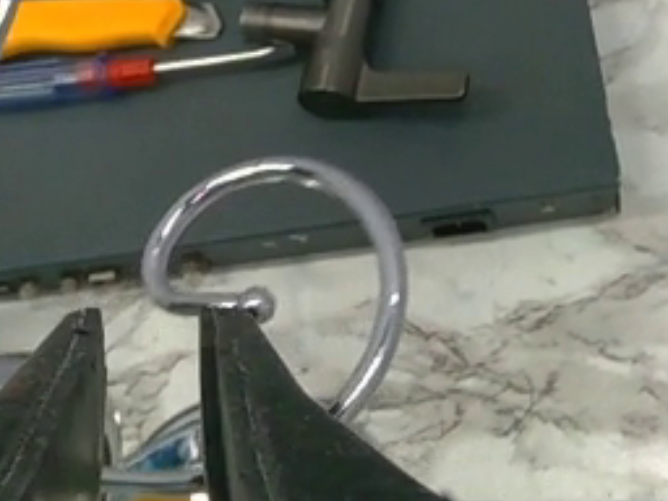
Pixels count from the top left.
Query: How far away does the spot at column 283, row 450 sit from the point where this was shot in cm? Number only.
Result: 9.3
Query: how far is it the spot at column 178, row 377 to the spot at column 108, row 121
Use cm. Number only.
Result: 13.6
Query: What's the depth to the spot at column 45, row 374 in cm? Number only.
Result: 11.4
Query: how far the spot at column 30, row 178 from the spot at column 283, row 450
Use cm. Number only.
Result: 45.8
Query: Is it the case that the spot at column 71, row 392 lies farther from the camera than the spot at column 30, row 178?
Result: no
Query: camera to the spot at column 16, row 210 distance pls
Use cm. Number only.
Result: 51.7
Query: From this vantage point, how far off is the spot at column 108, row 121 in cm? Number only.
Result: 51.8
Query: In this picture, how far from the camera is the spot at column 178, row 377 in cm? Number only.
Result: 51.4
